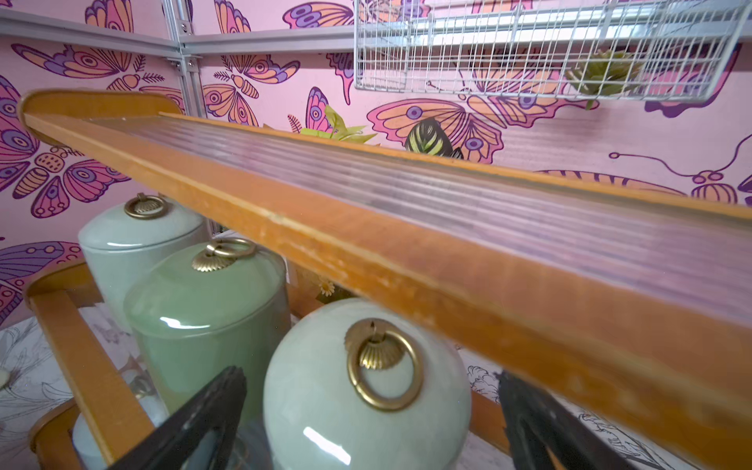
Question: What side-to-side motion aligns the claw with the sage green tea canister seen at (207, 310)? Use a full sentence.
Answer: The left/right gap between the gripper fingers and the sage green tea canister seen at (207, 310) measures 3.0 in left.

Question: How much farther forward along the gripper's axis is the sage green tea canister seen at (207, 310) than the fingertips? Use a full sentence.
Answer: For the fingertips to be even with the sage green tea canister seen at (207, 310), the arm must advance 1.2 in.

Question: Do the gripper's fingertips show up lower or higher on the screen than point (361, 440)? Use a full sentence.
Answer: In the photo, the gripper's fingertips appear higher than point (361, 440).

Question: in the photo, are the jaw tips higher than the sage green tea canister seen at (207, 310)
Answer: No.

